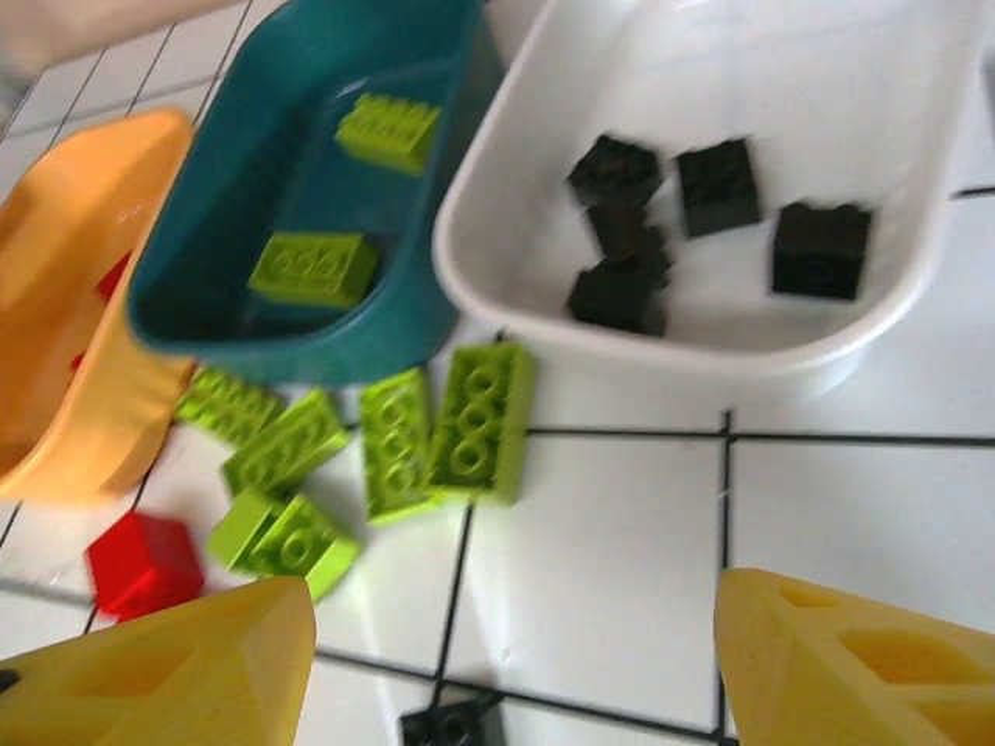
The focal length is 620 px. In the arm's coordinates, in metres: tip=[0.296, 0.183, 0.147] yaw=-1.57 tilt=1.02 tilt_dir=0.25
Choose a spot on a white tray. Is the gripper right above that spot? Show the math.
White tray: at (498, 156)
Spot straight below the gripper: (662, 668)
Offset right in the picture ≈ -0.030 m
Offset up in the picture ≈ 0.190 m
Picture right, in the arm's axes = (cos(yaw), sin(yaw)) = (cos(-1.57), sin(-1.57)) = (0.001, -1.000)
Picture up, in the arm's axes = (-sin(yaw), cos(yaw)) = (1.000, 0.001)
Move = offset right · picture right + offset up · picture up = -0.030 · (0.001, -1.000) + 0.190 · (1.000, 0.001) = (0.190, 0.030) m
Target = tip + move = (0.296, 0.183) + (0.190, 0.030) = (0.486, 0.213) m
Distance to move = √(0.190² + 0.030²) = 0.192 m
Lined up (within 0.02 m)? 0.192 ≥ 0.02, so no
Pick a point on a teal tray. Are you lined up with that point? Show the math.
Teal tray: at (265, 156)
Spot straight below the gripper: (662, 668)
Offset right in the picture ≈ -0.192 m
Offset up in the picture ≈ 0.286 m
Picture right, in the arm's axes = (cos(yaw), sin(yaw)) = (cos(-1.57), sin(-1.57)) = (0.001, -1.000)
Picture up, in the arm's axes = (-sin(yaw), cos(yaw)) = (1.000, 0.001)
Move = offset right · picture right + offset up · picture up = -0.192 · (0.001, -1.000) + 0.286 · (1.000, 0.001) = (0.286, 0.192) m
Target = tip + move = (0.296, 0.183) + (0.286, 0.192) = (0.582, 0.375) m
Distance to move = √(0.286² + 0.192²) = 0.344 m
Lined up (within 0.02 m)? 0.344 ≥ 0.02, so no
